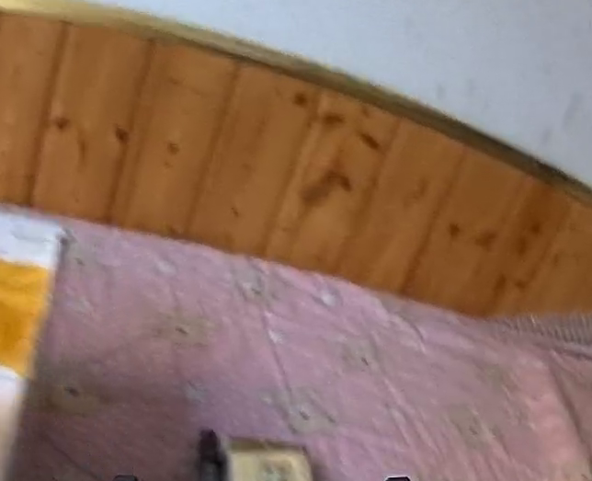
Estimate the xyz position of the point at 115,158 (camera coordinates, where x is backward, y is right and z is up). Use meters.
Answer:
(-0.594, -0.194, 0.094)

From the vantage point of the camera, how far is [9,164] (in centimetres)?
57.3

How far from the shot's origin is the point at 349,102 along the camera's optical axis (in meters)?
0.608

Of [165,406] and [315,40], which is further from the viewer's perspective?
[315,40]

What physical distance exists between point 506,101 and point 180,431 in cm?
52.3

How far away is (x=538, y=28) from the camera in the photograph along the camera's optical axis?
60.3cm

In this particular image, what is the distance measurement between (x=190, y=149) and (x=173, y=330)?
8.61 inches

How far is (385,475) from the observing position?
399mm

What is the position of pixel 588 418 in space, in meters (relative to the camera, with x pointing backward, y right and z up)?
(-0.607, 0.364, -0.201)

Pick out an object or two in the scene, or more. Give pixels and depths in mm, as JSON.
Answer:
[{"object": "quilt", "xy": [495, 396], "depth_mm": 577}]

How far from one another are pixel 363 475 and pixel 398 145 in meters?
0.378

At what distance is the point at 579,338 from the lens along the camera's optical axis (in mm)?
772

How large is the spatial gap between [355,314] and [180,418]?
11.48 inches

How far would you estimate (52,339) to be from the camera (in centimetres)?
40.5

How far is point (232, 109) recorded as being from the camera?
0.594 metres

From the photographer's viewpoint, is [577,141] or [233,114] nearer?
[233,114]

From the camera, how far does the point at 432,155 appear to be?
647mm

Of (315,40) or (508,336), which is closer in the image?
(315,40)
